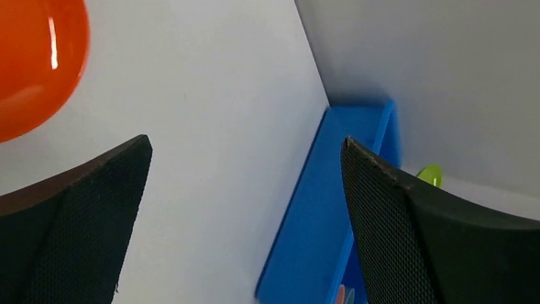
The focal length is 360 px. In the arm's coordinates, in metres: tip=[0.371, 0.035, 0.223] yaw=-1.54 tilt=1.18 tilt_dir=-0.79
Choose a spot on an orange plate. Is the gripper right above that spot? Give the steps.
Orange plate: at (26, 21)
Spot straight below the gripper: (0, 94)
Error right in the picture ≈ 0.023 m
Error up in the picture ≈ 0.049 m
Picture right, in the arm's axes = (cos(yaw), sin(yaw)) = (cos(-1.54), sin(-1.54)) = (0.031, -1.000)
Picture up, in the arm's axes = (-sin(yaw), cos(yaw)) = (1.000, 0.031)
Move = error right × picture right + error up × picture up = 0.023 × (0.031, -1.000) + 0.049 × (1.000, 0.031) = (0.050, -0.021) m
Goal = tip + move = (0.371, 0.035) + (0.050, -0.021) = (0.421, 0.014) m
Distance to move = √(0.050² + (-0.021)²) = 0.054 m
Lined up (within 0.02 m)? 0.054 ≥ 0.02, so no
